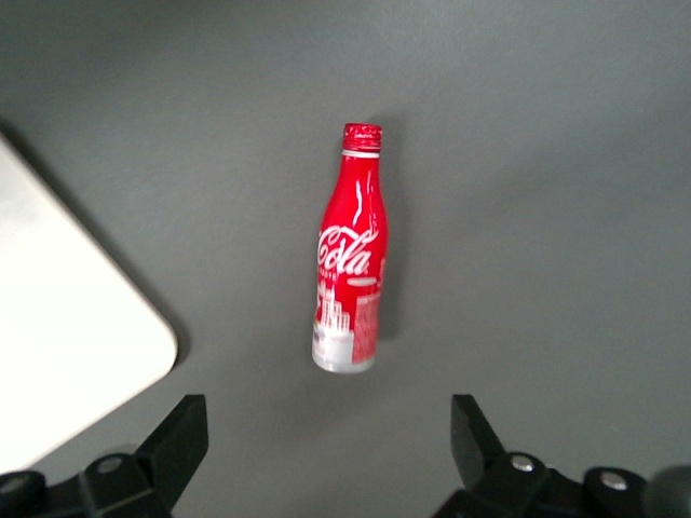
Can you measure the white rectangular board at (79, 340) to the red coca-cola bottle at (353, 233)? about 11.0 inches
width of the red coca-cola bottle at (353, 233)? about 1.8 inches
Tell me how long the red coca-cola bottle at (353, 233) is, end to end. about 6.9 inches
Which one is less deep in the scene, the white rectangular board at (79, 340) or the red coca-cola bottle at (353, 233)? the red coca-cola bottle
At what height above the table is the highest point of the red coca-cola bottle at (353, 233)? about 2.4 inches
